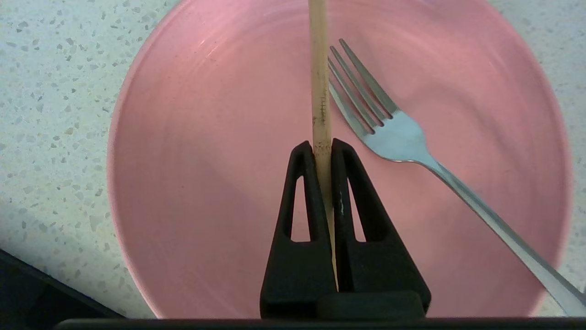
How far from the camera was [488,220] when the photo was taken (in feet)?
0.423

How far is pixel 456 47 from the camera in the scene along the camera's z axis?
0.487 ft

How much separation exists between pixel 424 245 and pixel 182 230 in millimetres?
113

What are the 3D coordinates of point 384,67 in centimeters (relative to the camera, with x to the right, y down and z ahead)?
(4.7, -5.2, 15.3)

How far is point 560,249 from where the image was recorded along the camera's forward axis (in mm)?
123

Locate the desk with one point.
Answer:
[55,91]

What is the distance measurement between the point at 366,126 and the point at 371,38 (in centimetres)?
4.7

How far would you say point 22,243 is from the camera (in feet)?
0.437

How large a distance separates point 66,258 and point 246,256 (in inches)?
3.22

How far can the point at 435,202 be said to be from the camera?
0.146 m

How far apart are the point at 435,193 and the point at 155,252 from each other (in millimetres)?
130

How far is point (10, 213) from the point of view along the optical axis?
0.135 meters

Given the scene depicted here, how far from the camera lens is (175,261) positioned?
0.122 meters

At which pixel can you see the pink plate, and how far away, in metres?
[183, 161], 0.136 metres

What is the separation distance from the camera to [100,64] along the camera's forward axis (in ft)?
0.483

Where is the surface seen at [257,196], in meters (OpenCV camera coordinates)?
(-0.017, 0.013, 0.141)

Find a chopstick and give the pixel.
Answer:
[319, 68]
